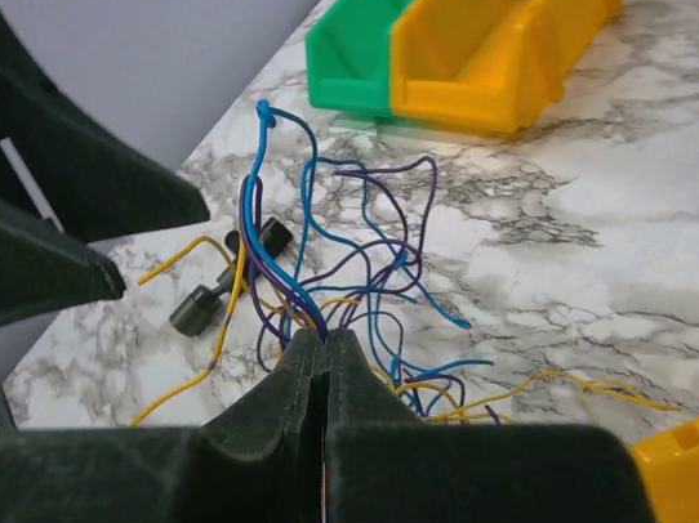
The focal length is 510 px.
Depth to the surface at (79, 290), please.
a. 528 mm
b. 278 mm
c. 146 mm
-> c. 146 mm
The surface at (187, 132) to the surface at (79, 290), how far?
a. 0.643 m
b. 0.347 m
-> a. 0.643 m
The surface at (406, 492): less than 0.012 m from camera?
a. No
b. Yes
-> a. No
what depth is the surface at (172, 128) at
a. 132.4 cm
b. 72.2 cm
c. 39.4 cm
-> b. 72.2 cm
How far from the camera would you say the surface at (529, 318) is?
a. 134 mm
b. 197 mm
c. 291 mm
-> c. 291 mm
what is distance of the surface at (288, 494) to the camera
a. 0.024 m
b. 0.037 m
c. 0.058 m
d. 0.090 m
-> c. 0.058 m
